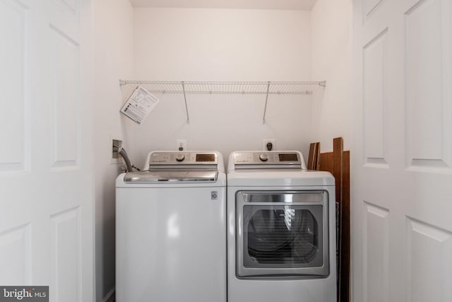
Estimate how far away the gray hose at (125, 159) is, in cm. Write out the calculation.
Opposite edges: (118, 146), (132, 171)
Actual size ≈ 20.0 cm
Apparent size = sqrt((132 - 118)^2 + (171 - 146)^2) = 29 px
Focal length ≈ 270 px
Depth = focal length * actual size / apparent size = 270 * 20.0 / 29 = 186.2 cm
